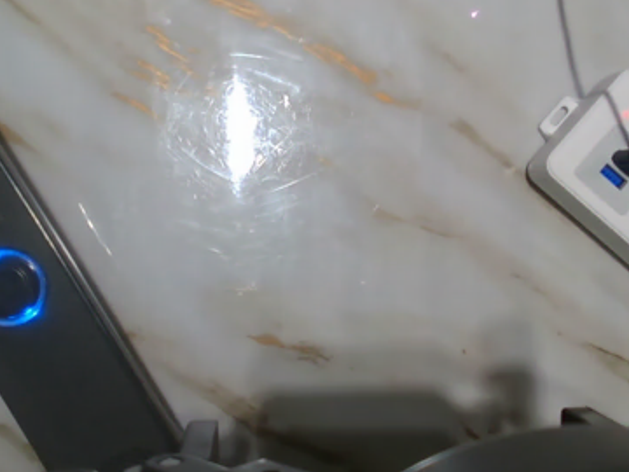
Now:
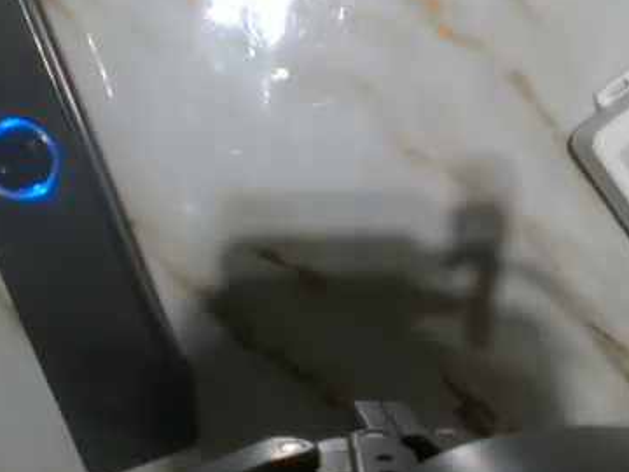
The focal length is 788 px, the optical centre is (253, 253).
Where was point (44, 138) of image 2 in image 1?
[29, 264]
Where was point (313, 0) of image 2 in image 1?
[258, 95]
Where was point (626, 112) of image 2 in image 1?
[570, 134]
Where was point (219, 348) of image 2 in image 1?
[236, 444]
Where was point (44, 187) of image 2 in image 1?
[35, 310]
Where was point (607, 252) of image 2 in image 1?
[592, 272]
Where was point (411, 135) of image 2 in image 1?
[377, 198]
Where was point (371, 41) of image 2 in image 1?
[320, 120]
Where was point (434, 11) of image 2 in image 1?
[371, 82]
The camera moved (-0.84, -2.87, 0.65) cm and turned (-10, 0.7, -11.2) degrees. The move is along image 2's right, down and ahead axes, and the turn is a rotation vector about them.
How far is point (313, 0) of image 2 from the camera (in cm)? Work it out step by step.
Match in image 1: (258, 95)
Lens distortion: small
With the camera's turn undone = (258, 95) rotated by (10, -0.7, 11.2) degrees = (295, -51)
Parallax in y = -51 − 0 = -51 px
Pixels from centre = -51 − 253 = -304 px
Depth = (focal length × move down − pixels from centre × move ahead) / parallax = (788 × (-2.87) − (-304) × 0.65) / (-51) = (-2261.56 − (-197.6)) / (-51) = -2063.96 / (-51) = 40.5 cm
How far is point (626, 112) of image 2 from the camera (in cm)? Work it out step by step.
Match in image 1: (570, 134)
Lens distortion: small
With the camera's turn undone = (570, 134) rotated by (10, -0.7, 11.2) degrees = (601, 56)
Parallax in y = 56 − 112 = -56 px
Pixels from centre = 56 − 253 = -197 px
Depth = (focal length × move down − pixels from centre × move ahead) / parallax = (788 × (-2.87) − (-197) × 0.65) / (-56) = (-2261.56 − (-128.05)) / (-56) = -2133.51 / (-56) = 38.1 cm
